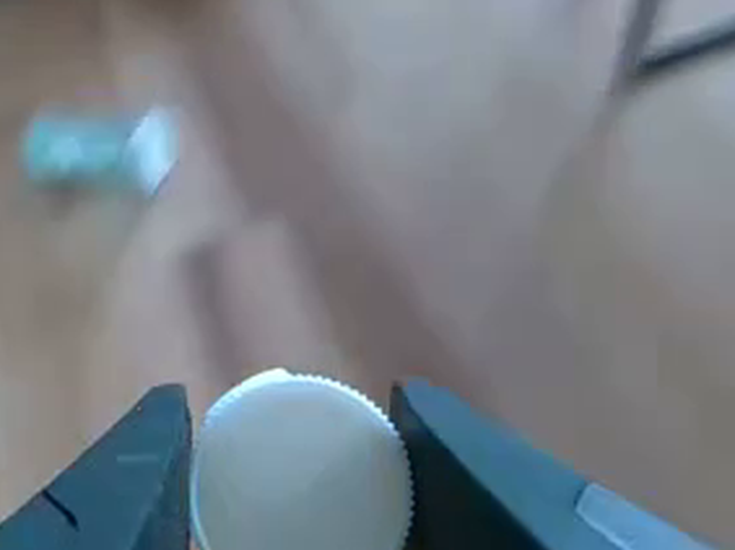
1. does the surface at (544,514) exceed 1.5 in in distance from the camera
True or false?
True.
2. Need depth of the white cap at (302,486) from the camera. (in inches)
3.7 in.
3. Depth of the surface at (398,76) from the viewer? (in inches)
15.0 in.
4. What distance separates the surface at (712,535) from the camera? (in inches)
10.8 in.
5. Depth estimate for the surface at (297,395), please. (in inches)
3.8 in.
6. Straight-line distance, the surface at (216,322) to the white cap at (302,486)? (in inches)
9.1 in.
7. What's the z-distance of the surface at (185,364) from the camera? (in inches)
12.2 in.
